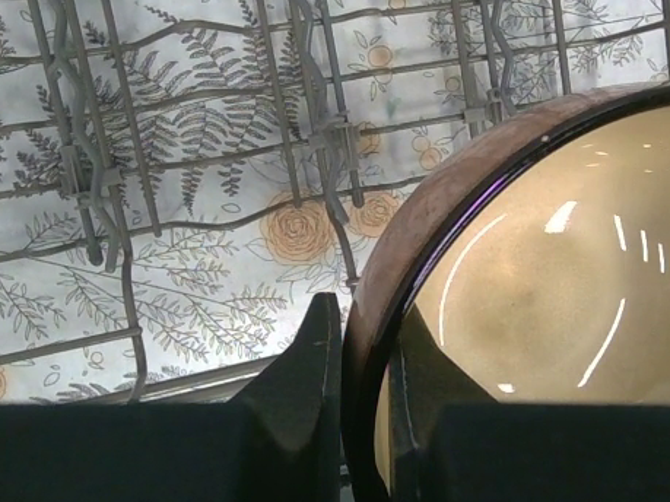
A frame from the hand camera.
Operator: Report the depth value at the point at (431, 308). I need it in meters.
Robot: Around 0.165 m
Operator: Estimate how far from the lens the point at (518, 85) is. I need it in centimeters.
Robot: Around 33.9 cm
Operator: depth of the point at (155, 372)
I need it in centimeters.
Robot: Around 33.5 cm
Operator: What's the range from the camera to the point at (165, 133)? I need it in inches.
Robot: Around 12.3 in
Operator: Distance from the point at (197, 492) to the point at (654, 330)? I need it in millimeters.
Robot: Around 168 mm
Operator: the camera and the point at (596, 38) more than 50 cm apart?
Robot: Nope
